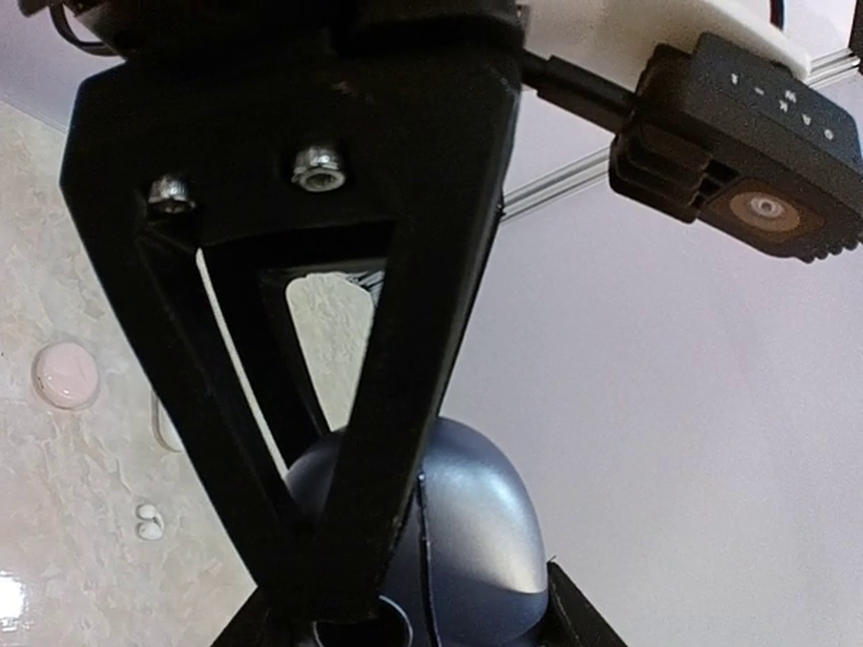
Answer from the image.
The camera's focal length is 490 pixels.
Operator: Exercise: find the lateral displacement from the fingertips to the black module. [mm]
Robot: right 51
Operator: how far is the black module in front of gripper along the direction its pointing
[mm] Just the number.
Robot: 6
